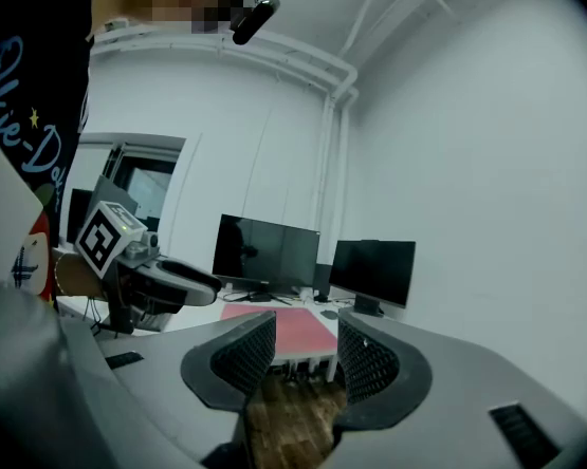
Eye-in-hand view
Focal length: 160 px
Query: In this picture, how far from the camera is the mat at x=292, y=331?
Result: The mat at x=292, y=331 sits about 0.584 m away.
Query: In terms of depth, which comes first from the camera: point x=223, y=174 or point x=443, y=189?
Result: Point x=443, y=189 sits closer.
Query: Compute the depth of point x=279, y=205 in camera coordinates.
Result: Depth: 1.227 m.
Query: Depth estimate for point x=348, y=187, please.
Result: 1.392 m from the camera.
Query: Need the closer of point x=416, y=193 and point x=314, y=187 to the camera.
Result: The nearer one is point x=416, y=193.
